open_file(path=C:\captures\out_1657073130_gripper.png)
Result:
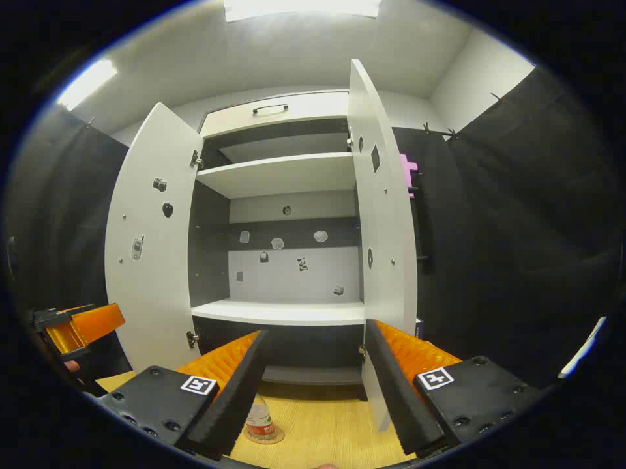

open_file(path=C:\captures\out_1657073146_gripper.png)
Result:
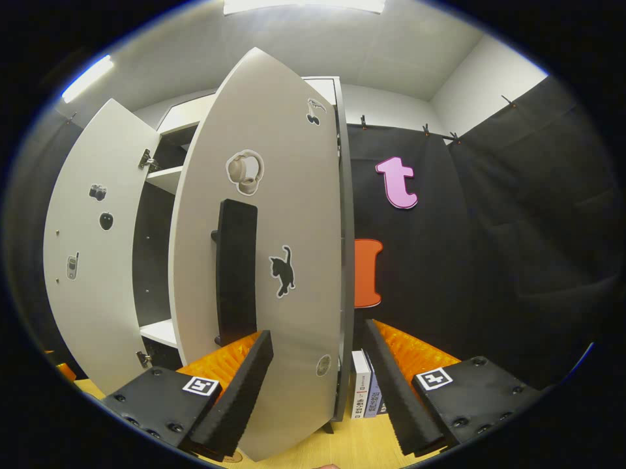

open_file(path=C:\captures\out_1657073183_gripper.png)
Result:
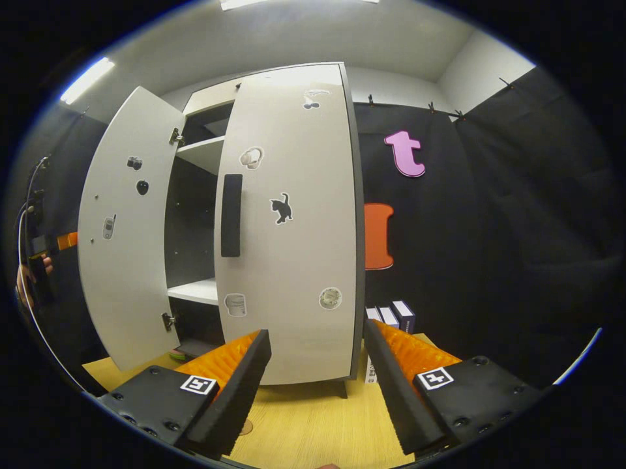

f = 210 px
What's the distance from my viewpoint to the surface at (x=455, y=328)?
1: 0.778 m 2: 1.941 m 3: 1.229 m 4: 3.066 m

1

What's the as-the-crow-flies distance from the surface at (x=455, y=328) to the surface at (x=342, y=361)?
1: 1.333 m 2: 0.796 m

2

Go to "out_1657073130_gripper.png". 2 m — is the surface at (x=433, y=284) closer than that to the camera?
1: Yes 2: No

1

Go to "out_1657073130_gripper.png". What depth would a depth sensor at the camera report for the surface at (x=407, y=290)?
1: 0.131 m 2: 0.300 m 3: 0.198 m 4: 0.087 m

3

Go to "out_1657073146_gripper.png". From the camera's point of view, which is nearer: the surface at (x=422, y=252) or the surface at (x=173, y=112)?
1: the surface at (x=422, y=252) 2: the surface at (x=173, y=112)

2

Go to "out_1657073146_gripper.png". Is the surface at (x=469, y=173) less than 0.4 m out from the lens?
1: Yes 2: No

2

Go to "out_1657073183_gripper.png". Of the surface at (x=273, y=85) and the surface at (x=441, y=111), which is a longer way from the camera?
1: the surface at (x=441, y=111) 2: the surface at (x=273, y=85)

1

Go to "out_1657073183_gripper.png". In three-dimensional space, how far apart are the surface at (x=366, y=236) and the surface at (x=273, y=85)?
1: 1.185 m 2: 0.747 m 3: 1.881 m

2

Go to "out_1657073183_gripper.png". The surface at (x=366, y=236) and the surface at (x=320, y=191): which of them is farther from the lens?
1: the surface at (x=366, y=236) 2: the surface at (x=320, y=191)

1

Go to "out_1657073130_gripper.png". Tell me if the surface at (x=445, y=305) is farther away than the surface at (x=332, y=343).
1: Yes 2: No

1

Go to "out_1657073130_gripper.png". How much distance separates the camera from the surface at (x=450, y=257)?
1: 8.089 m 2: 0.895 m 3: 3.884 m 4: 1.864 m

2

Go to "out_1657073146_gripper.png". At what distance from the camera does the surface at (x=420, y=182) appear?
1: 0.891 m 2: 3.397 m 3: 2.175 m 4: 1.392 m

1

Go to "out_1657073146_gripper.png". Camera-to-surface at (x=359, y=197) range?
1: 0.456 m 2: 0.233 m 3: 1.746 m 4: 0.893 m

4

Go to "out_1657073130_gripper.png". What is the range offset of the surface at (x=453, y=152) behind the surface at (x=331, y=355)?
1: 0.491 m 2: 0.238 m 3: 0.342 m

3

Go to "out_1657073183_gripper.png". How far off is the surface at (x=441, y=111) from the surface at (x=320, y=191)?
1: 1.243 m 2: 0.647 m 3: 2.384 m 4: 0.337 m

1

